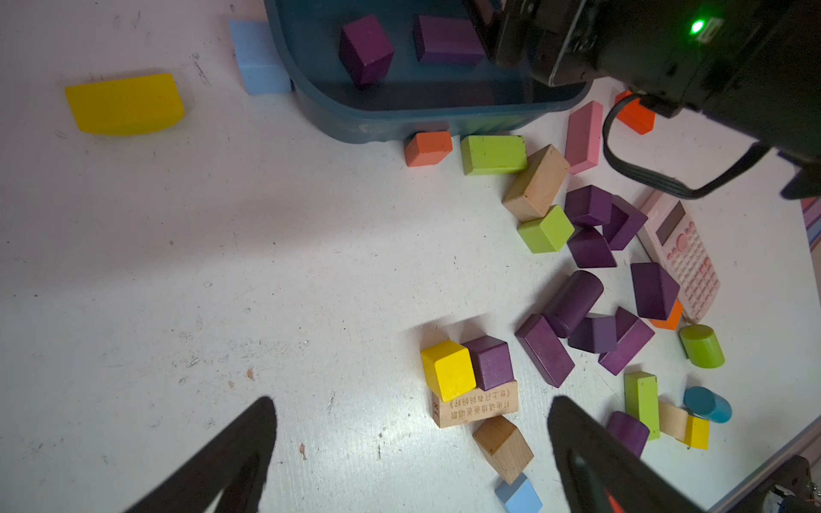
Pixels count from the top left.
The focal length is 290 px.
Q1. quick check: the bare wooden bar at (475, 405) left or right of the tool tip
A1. right

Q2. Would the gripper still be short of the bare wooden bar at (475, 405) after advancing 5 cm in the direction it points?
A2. yes

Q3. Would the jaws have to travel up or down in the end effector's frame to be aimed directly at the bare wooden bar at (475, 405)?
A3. down

